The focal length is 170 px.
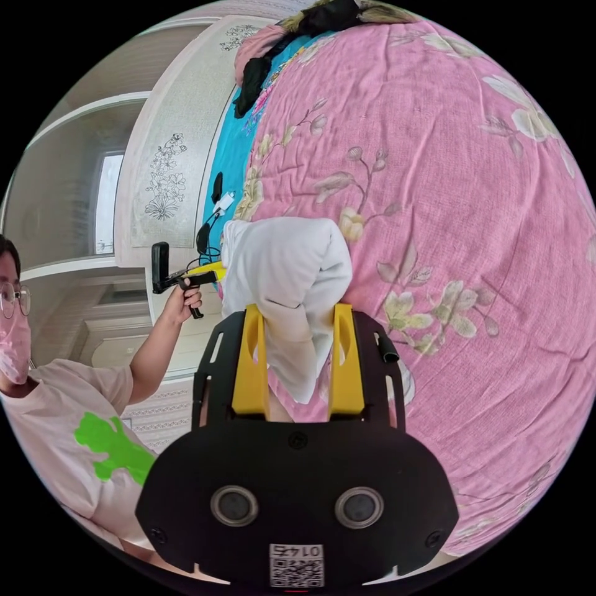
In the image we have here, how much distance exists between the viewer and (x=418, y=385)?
0.099 m

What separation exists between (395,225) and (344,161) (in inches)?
3.71

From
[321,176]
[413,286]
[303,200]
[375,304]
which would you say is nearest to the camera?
[413,286]

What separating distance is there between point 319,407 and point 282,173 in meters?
0.343

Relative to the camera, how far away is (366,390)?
65 mm

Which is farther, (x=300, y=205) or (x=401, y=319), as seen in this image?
(x=300, y=205)

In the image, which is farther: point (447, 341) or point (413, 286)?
point (413, 286)

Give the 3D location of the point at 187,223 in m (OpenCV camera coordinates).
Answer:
(-0.565, -0.407, 0.717)

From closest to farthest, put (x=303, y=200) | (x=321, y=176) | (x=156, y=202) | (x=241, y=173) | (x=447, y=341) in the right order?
1. (x=447, y=341)
2. (x=321, y=176)
3. (x=303, y=200)
4. (x=241, y=173)
5. (x=156, y=202)

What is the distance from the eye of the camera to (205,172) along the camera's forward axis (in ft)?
2.059

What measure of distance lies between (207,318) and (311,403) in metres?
1.233

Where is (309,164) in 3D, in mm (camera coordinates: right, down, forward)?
(12, -178, 178)

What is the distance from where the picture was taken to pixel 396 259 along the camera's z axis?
113mm

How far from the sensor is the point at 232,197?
18.31 inches

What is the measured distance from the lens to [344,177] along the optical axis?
0.465 feet

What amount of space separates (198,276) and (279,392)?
0.288 meters

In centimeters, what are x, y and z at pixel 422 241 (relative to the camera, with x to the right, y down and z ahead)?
(8.5, -4.4, 9.8)

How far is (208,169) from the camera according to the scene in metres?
0.626

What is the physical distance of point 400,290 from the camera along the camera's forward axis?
0.113 metres

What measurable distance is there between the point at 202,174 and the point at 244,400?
0.983 metres

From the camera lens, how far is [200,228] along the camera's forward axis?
76.0 centimetres

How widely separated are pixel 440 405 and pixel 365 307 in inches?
3.79

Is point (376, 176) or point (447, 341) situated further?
point (376, 176)
